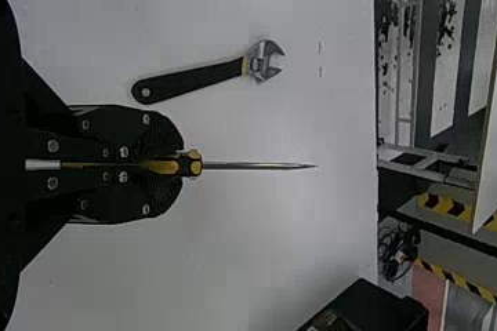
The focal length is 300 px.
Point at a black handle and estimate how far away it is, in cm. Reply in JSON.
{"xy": [155, 90], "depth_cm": 30.5}
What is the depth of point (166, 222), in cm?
35.3
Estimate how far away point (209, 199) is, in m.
0.382
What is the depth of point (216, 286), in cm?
41.9
